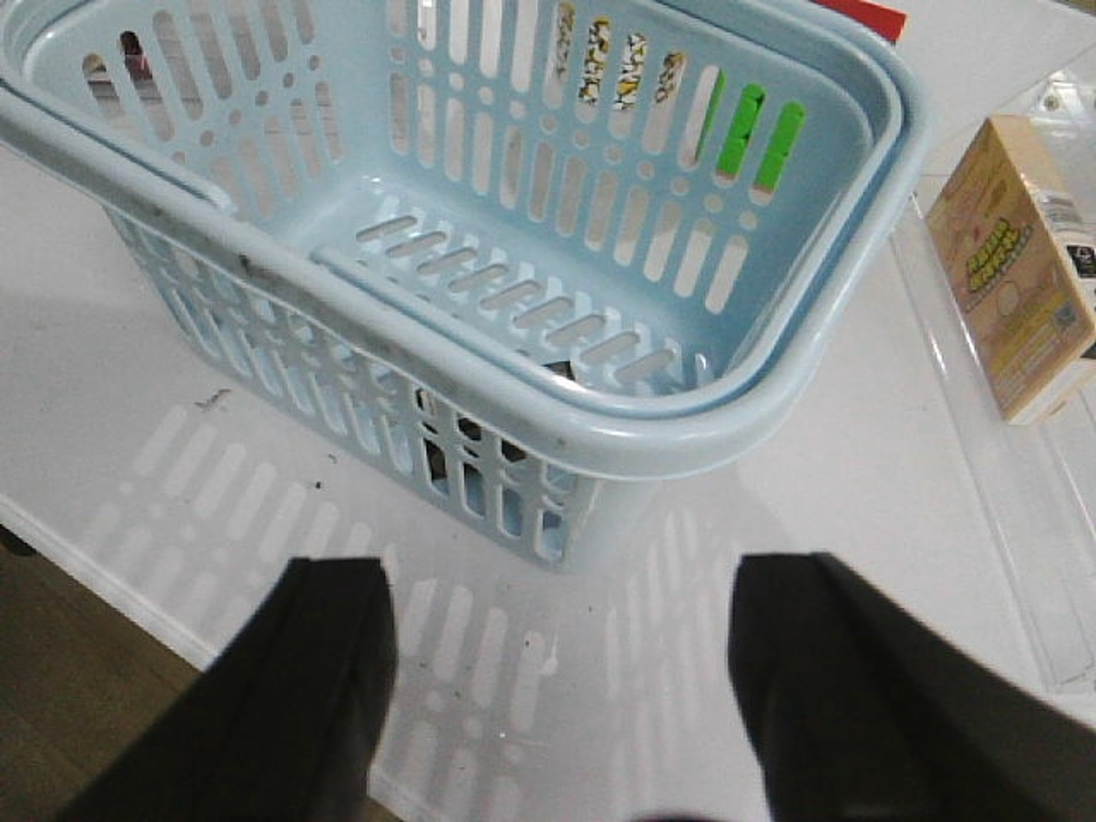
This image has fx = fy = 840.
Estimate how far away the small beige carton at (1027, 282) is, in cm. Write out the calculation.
Physical size ≈ 15.8 cm
Edge pixels: (975, 140), (1070, 397)
Size in the image = √((1070 − 975)² + (397 − 140)²) = 274 px
Distance = focal length × physical size / size in the image = 840 × 15.8 / 274 = 48.4 cm
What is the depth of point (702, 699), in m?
0.370
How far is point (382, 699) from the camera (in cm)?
10.5
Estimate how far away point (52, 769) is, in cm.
102.4
